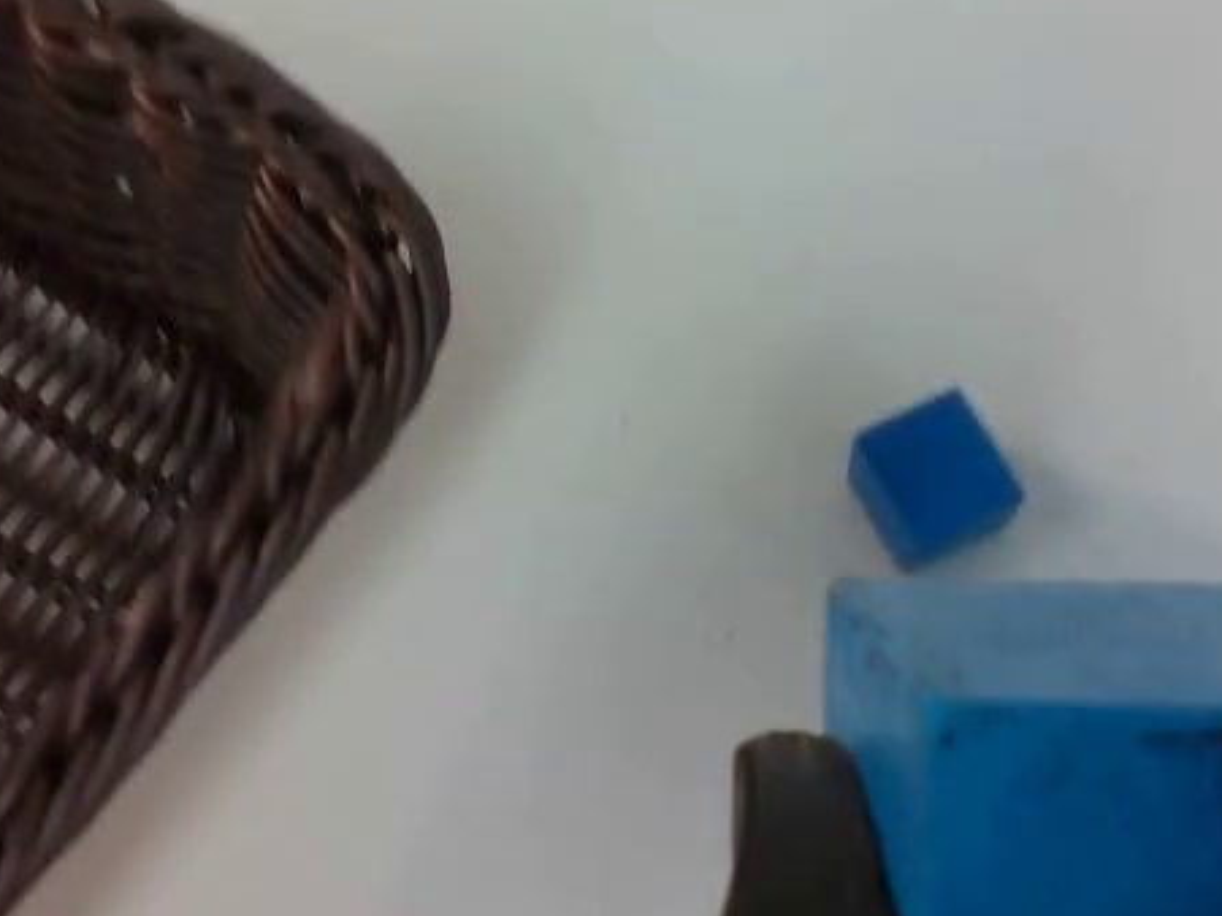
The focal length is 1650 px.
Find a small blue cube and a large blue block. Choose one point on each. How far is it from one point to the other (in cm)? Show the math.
Small blue cube: at (936, 475), depth ≈ 37.6 cm
Large blue block: at (1136, 795), depth ≈ 8.6 cm
Difference across the image ≈ 5.5 cm
Depth difference = 37.6 - 8.6 = 29.0 cm
Distance = sqrt(difference across the image^2 + depth difference^2) = sqrt(5.5^2 + 29.0^2) = 29.5 cm
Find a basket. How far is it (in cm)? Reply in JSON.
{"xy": [25, 388], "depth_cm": 41.2}
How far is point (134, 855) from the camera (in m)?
0.382
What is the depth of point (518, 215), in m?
0.442
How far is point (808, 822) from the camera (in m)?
0.101
